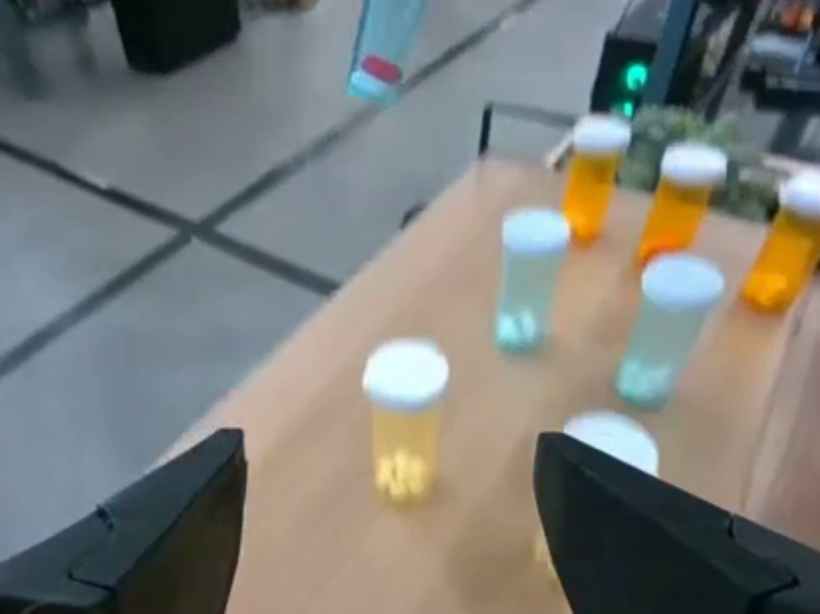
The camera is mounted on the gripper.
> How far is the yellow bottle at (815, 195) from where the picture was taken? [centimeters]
26.5 centimeters
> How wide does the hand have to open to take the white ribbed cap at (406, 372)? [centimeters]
2.6 centimeters
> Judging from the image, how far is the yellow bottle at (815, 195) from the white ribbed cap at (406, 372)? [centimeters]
20.0 centimeters
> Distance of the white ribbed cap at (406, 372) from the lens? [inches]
8.1 inches
